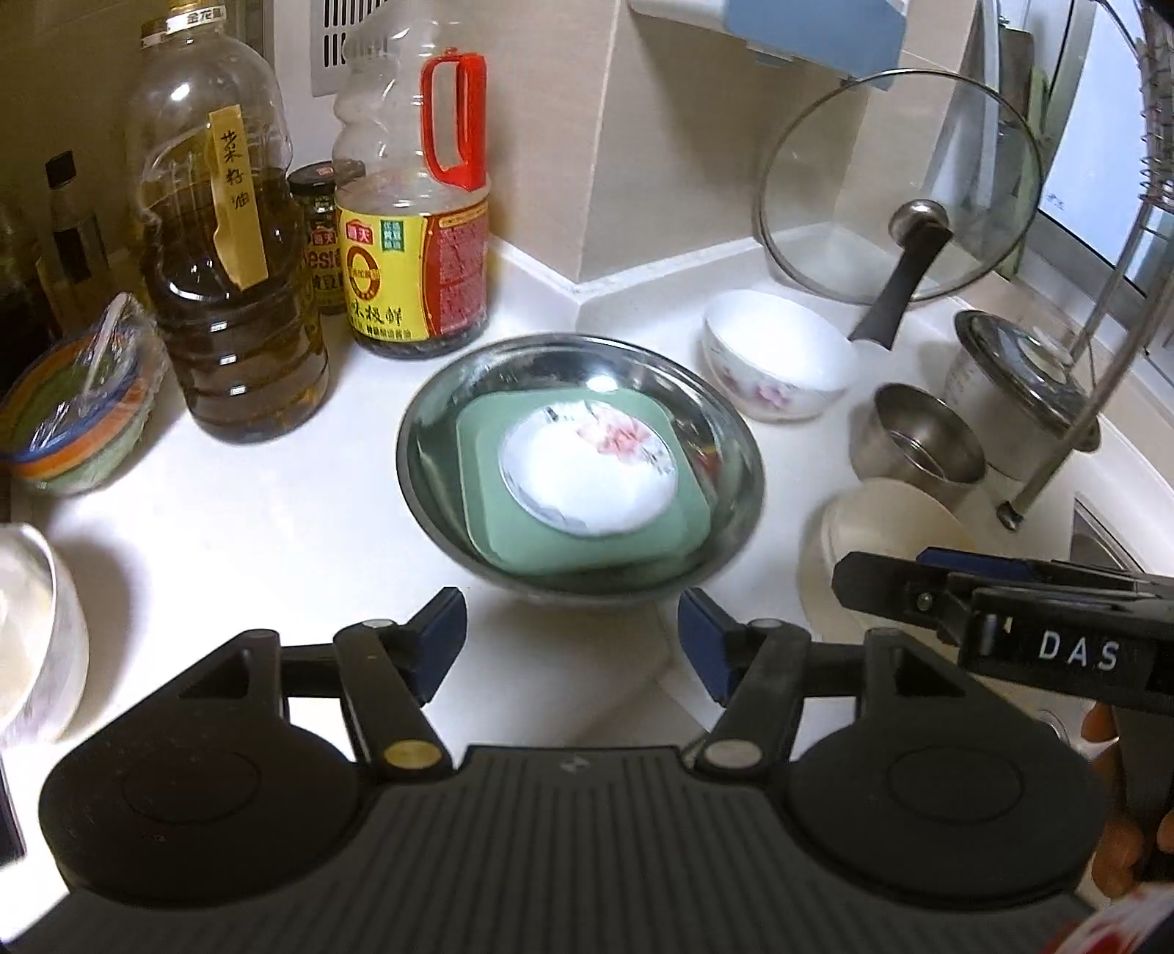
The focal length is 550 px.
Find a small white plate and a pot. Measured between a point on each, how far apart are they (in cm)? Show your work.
Small white plate: pixel (585, 468), depth ≈ 33.4 cm
Pot: pixel (1009, 385), depth ≈ 35.3 cm
Difference in the image plane ≈ 37.0 cm
Depth difference = 35.3 − 33.4 = 1.9 cm
Total distance = √(difference in the image plane² + depth difference²) = √(37.0² + 1.9²) = 37.0 cm
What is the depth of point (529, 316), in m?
0.43
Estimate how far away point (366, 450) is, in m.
0.33
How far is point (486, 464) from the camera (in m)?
0.33
